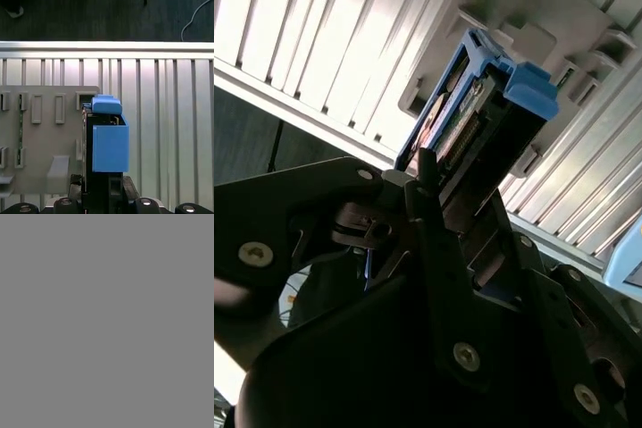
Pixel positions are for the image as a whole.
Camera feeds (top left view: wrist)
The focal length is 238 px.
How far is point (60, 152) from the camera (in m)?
0.47
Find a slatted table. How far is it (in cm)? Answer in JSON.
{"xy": [195, 135], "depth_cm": 49.4}
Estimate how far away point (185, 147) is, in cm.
49.2
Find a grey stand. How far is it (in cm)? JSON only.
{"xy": [44, 135], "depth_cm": 47.4}
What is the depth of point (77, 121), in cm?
47.8
